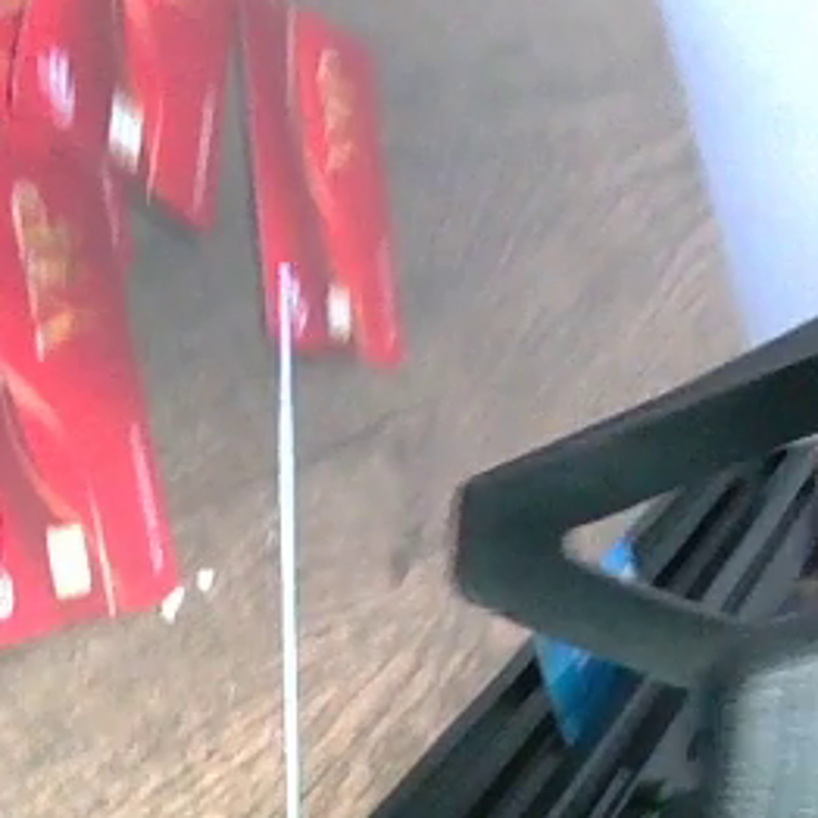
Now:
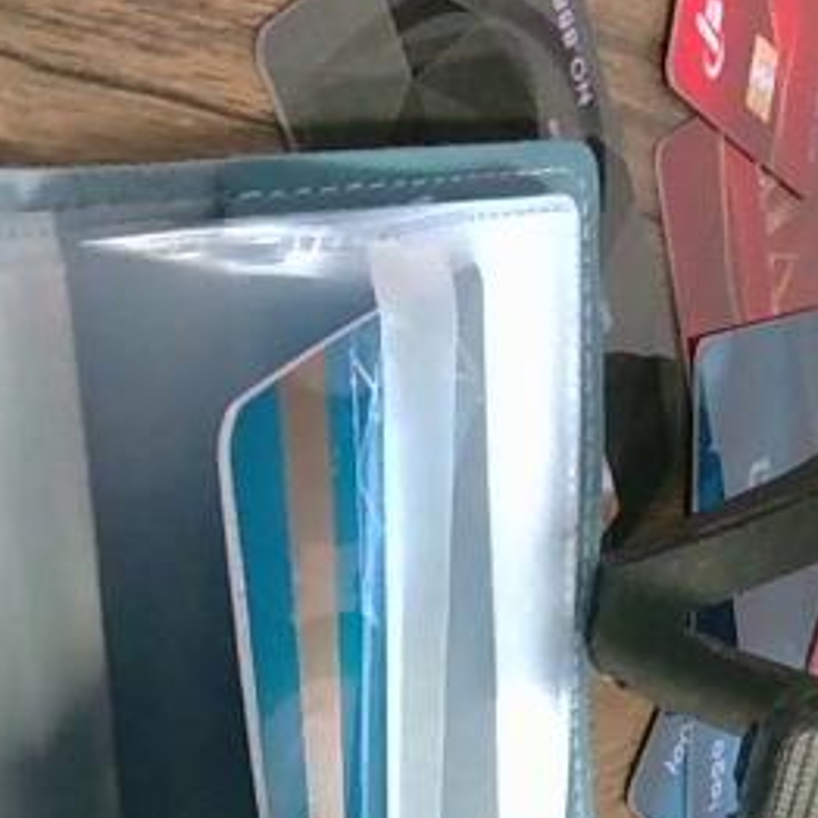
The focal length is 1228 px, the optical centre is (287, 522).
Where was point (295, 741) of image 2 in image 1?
out of view
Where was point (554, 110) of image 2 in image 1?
out of view
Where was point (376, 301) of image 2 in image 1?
out of view
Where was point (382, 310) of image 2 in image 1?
out of view
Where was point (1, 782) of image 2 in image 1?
out of view
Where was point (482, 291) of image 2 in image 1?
out of view
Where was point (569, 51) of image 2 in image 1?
out of view
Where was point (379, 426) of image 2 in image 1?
out of view
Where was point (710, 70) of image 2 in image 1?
out of view
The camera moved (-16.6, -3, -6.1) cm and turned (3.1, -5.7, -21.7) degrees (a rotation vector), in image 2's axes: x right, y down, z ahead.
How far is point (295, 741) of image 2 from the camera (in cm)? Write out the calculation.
In image 1: out of view, so can't triangulate
Estimated depth ≈ 10.0 cm
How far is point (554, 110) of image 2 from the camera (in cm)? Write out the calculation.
In image 1: out of view, so can't triangulate
Estimated depth ≈ 14.4 cm
